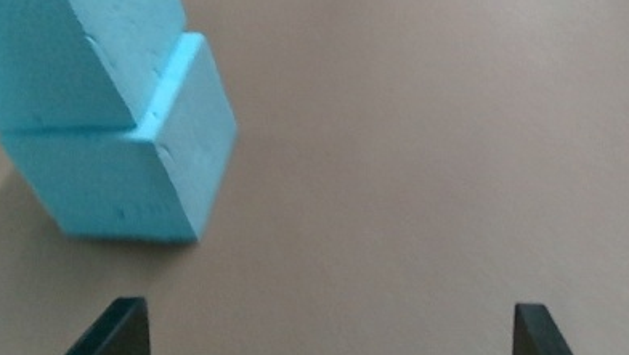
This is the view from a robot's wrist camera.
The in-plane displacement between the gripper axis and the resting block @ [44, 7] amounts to 8.6 centimeters left and 8.1 centimeters up.
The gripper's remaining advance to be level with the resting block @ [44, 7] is 2.6 centimeters.
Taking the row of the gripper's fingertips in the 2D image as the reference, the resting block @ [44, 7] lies above it.
